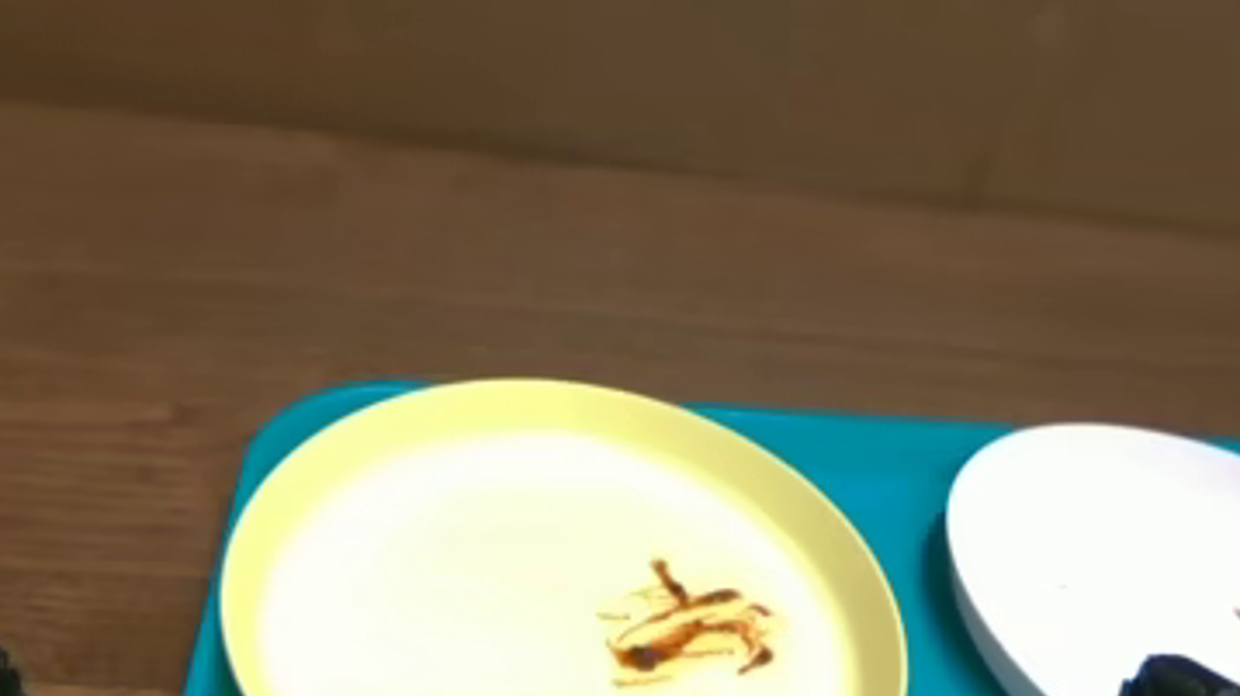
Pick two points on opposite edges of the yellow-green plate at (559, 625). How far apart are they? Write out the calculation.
Physical size ≈ 18.1 cm
Edge pixels: (223, 642), (902, 642)
Size in the image = 902 − 223 = 679 px
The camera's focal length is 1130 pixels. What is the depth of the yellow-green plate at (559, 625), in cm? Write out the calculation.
Depth = focal length × physical size / size in the image = 1130 × 18.1 / 679 = 30.1 cm
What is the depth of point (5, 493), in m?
0.340
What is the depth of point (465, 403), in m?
0.370
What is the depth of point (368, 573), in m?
0.322
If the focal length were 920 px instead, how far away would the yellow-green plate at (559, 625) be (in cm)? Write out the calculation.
Depth = focal length × physical size / size in the image = 920 × 18.1 / 679 = 24.5 cm
